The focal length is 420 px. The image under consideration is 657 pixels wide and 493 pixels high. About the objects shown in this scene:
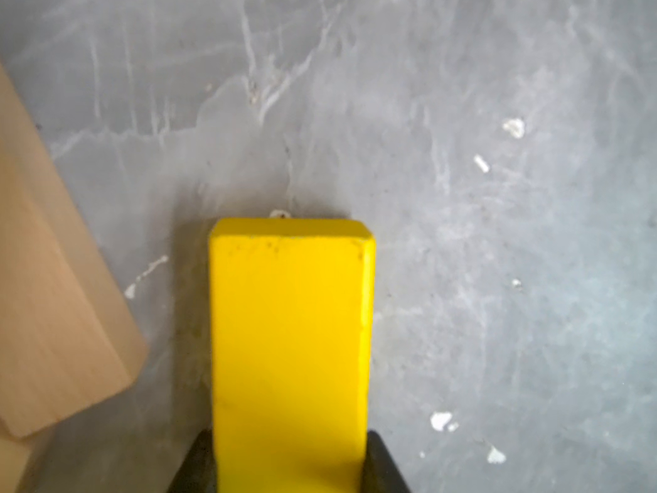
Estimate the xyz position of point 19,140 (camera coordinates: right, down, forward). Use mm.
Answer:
(-55, -18, 68)

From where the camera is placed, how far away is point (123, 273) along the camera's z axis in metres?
0.09

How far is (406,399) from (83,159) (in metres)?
0.09

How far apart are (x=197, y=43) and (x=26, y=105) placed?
35mm

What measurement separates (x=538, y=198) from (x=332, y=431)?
0.209ft

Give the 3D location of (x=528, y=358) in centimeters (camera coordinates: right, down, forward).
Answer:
(4.6, 2.4, 10.7)

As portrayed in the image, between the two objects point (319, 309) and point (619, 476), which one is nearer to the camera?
point (319, 309)

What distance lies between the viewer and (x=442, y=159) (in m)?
0.09

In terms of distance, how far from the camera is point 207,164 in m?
0.08

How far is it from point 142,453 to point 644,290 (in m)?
0.12

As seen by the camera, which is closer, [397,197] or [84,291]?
[84,291]

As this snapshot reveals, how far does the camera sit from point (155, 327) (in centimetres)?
8.9

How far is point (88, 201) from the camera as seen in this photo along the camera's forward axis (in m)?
0.08

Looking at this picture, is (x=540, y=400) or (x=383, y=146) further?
(x=540, y=400)

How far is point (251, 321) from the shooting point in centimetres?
7.5

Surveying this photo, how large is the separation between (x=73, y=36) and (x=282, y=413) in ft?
0.26

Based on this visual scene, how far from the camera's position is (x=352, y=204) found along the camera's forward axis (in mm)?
90

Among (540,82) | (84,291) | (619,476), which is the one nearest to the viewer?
(84,291)

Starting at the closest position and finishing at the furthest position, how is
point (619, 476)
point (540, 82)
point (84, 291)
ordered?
point (84, 291)
point (540, 82)
point (619, 476)

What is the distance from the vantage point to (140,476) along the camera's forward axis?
0.10 metres

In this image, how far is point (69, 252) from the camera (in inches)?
2.79

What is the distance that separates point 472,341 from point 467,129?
0.147ft

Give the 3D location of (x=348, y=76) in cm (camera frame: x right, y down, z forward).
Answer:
(0.4, -3.2, 8.4)
